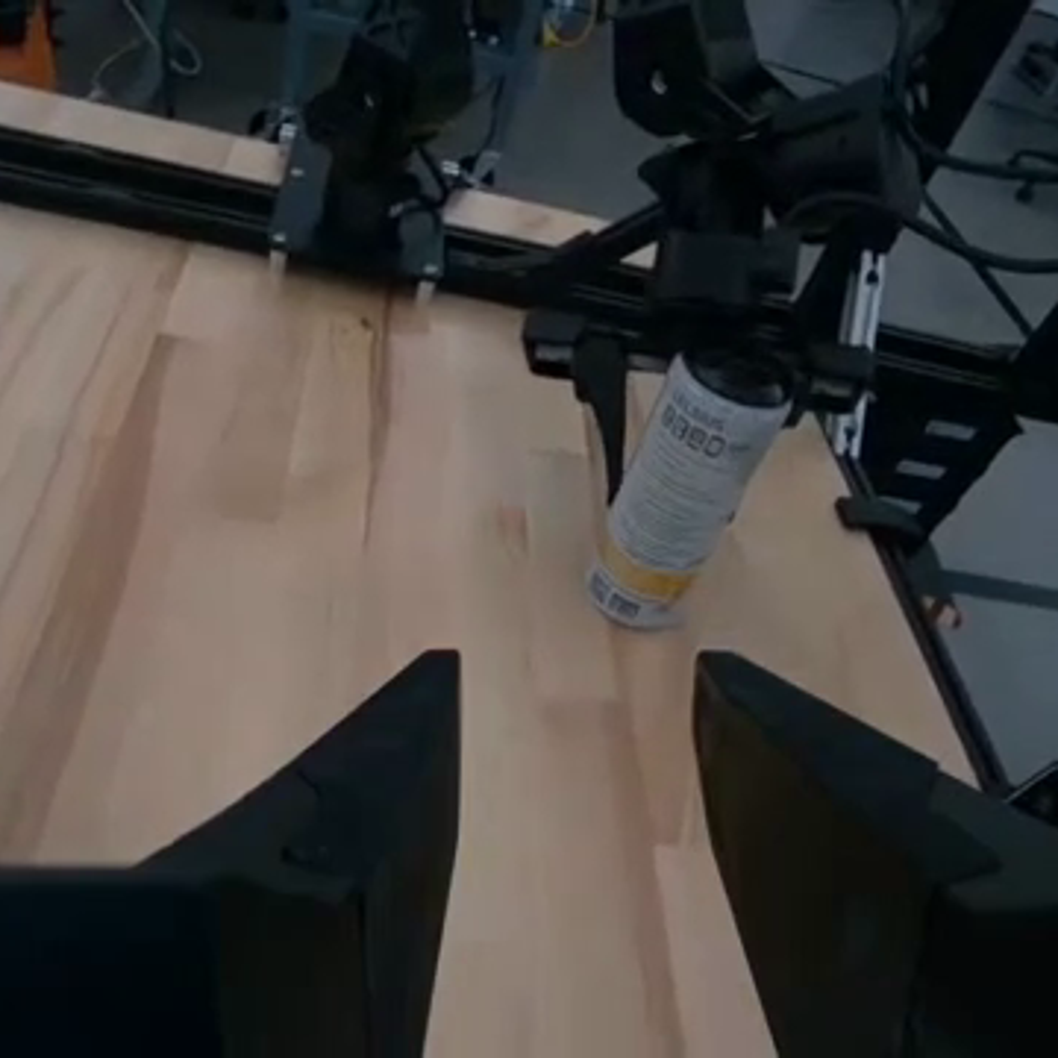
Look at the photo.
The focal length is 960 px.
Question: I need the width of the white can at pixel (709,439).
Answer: 6 cm

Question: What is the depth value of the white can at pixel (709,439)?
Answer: 45 cm

